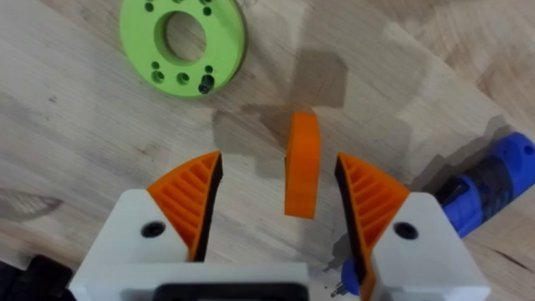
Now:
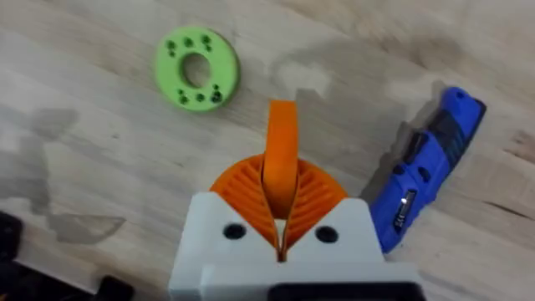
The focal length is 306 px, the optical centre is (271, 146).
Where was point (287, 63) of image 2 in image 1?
[315, 52]
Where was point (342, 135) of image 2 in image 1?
[360, 156]
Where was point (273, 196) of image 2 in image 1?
moved
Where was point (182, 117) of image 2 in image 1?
[153, 95]
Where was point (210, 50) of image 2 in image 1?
[208, 13]
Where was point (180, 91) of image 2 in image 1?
[154, 64]
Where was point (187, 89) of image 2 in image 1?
[166, 63]
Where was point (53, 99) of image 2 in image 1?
out of view
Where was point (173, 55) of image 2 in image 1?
[151, 9]
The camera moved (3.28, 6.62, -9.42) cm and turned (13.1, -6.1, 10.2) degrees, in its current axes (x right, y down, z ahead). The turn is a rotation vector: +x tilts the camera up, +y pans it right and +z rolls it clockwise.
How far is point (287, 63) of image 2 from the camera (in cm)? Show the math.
In image 1: (315, 52)
Lens distortion: small
Without the rotation = (315, 52) rotated by (-13.1, 6.1, -10.2) degrees = (335, 115)
Disparity in y = 115 - 63 = 52 px
Pixels from centre = 115 - 146 = -31 px
Depth = (focal length * move down - pixels from centre * move ahead) / disparity = (306 * 6.62 - (-31) * (-9.42)) / 52 = (2025.72 - 292.02) / 52 = 1733.7 / 52 = 33.3 cm
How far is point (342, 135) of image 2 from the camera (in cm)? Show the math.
In image 1: (360, 156)
Lens distortion: small
Without the rotation = (360, 156) rotated by (-13.1, 6.1, -10.2) degrees = (407, 209)
Disparity in y = 209 - 135 = 74 px
Pixels from centre = 209 - 146 = 63 px
Depth = (focal length * move down - pixels from centre * move ahead) / disparity = (306 * 6.62 - 63 * (-9.42)) / 74 = (2025.72 - (-593.46)) / 74 = 2619.18 / 74 = 35.4 cm
